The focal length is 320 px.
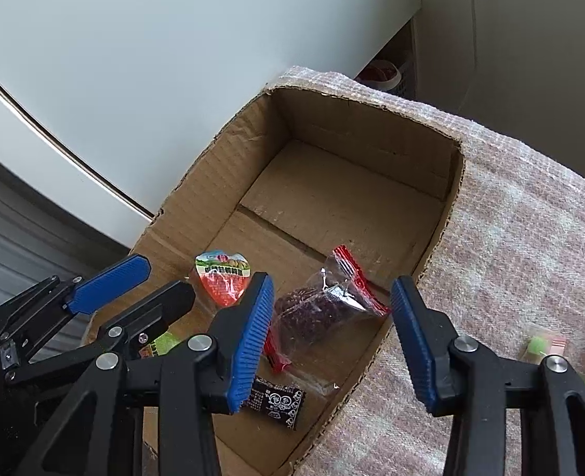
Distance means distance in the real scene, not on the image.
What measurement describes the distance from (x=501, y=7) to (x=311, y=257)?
1.759ft

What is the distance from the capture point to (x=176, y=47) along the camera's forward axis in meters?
0.236

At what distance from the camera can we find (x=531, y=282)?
17.2 centimetres

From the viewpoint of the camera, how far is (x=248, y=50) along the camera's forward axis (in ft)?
0.969

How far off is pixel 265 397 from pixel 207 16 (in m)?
0.314

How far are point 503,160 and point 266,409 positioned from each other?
25.1cm

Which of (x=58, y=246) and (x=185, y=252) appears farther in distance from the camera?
(x=58, y=246)

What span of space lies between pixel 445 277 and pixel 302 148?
15.9cm

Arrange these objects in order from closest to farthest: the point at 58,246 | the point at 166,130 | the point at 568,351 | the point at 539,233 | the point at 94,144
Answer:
the point at 568,351 → the point at 539,233 → the point at 94,144 → the point at 166,130 → the point at 58,246

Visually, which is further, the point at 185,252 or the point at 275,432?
the point at 185,252

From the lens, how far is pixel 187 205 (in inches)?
9.19

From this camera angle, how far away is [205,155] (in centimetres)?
22.8

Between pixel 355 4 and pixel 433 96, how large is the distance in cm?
41.7

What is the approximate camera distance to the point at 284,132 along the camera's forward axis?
0.891 feet

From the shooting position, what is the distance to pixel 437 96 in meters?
0.666

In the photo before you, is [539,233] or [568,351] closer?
[568,351]

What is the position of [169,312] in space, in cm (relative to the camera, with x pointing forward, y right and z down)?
(14.8, -6.1, 3.8)

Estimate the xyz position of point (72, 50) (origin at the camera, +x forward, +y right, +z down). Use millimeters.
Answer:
(169, -174, -132)

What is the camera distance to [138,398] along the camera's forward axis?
6.9 centimetres

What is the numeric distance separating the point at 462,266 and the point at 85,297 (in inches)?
9.34

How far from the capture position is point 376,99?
267 mm

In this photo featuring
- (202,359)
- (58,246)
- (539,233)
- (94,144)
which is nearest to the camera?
(202,359)

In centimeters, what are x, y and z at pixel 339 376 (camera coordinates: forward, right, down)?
(19.2, 2.8, 9.1)
